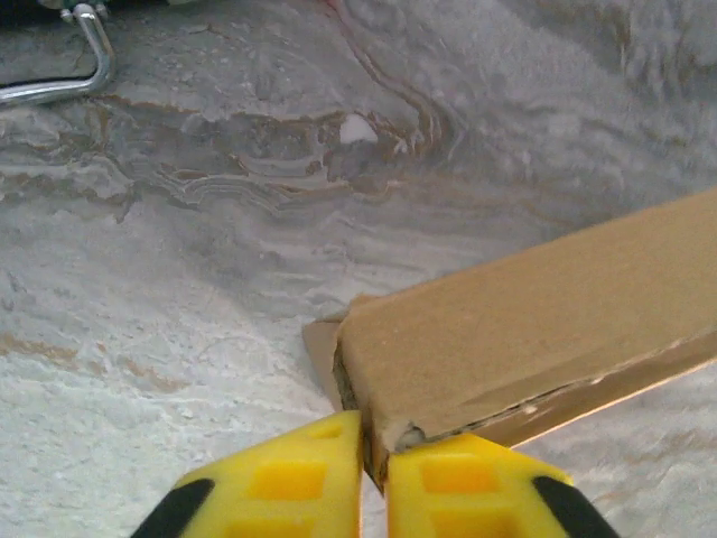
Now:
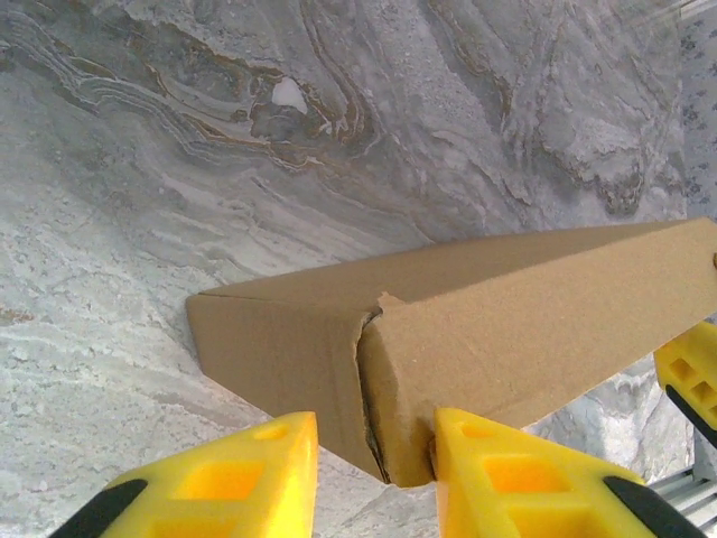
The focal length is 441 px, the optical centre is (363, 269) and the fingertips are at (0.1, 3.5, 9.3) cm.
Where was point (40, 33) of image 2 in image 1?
[152, 163]
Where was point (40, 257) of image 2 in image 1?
[185, 335]
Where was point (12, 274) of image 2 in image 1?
[170, 352]
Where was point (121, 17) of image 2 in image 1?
[202, 124]
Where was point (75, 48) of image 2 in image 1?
[175, 164]
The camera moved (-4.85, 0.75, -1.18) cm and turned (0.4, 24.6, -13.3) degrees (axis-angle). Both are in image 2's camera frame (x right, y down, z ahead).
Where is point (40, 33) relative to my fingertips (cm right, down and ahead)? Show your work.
Match in image 1: (152, 163)
Lens distortion: small
Corrected for the turn = (152, 163) rotated by (-0.4, -24.6, 13.3) degrees = (-112, 36)
Disparity in x = -112 − 40 = -152 px
Pixels from centre = -112 − 363 = -475 px
Depth = (focal length × move right − pixels from centre × move ahead) ÷ disparity = (441 × (-4.85) − (-475) × (-1.18)) ÷ (-152) = (-2138.85 − 560.5) ÷ (-152) = -2699.35 ÷ (-152) = 17.8 cm
Right of the camera ≈ -13.2 cm
Down from the camera ≈ -9.7 cm
From the fingertips = (right, down, depth) − fingertips = (-13.2, -9.7, 17.8) − (0.1, 3.5, 9.3) = (-13.3, -13.2, 8.5) cm
If I closed now, would that point be between the fingertips? no
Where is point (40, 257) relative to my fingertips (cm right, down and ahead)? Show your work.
Match in image 1: (185, 335)
Lens distortion: small
Corrected for the turn = (185, 335) rotated by (-0.4, -24.6, 13.3) degrees = (-119, 277)
Disparity in x = -119 − 40 = -159 px
Pixels from centre = -119 − 363 = -482 px
Depth = (focal length × move right − pixels from centre × move ahead) ÷ disparity = (441 × (-4.85) − (-482) × (-1.18)) ÷ (-159) = (-2138.85 − 568.76) ÷ (-159) = -2707.61 ÷ (-159) = 17.0 cm
Right of the camera ≈ -12.6 cm
Down from the camera ≈ -0.5 cm
From the fingertips = (right, down, depth) − fingertips = (-12.6, -0.5, 17.0) − (0.1, 3.5, 9.3) = (-12.7, -4.0, 7.7) cm
If I closed now, would that point be between the fingertips? no
